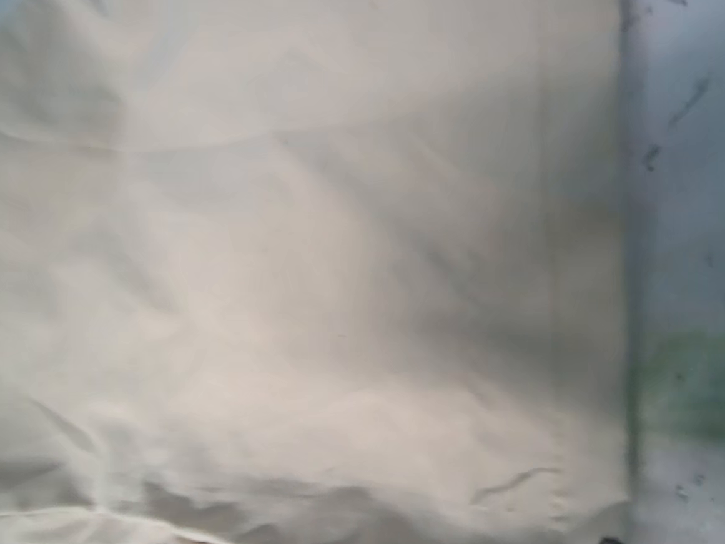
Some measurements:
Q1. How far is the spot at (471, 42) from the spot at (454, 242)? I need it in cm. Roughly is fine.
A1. Approximately 6 centimeters.

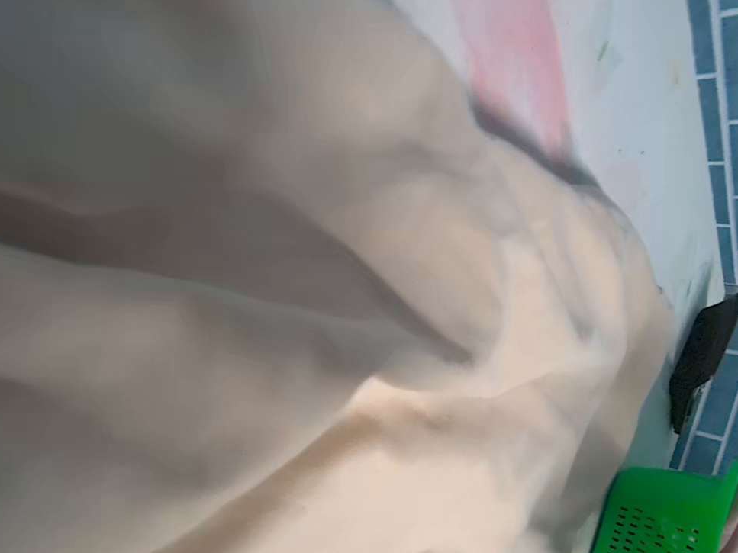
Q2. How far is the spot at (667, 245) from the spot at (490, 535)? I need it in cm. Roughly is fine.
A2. Approximately 38 centimeters.

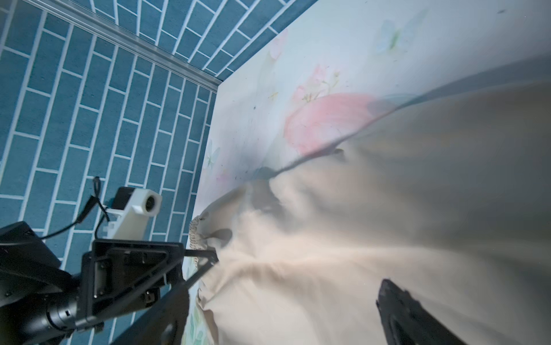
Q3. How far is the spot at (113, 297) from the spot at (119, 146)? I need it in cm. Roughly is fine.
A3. Approximately 47 centimeters.

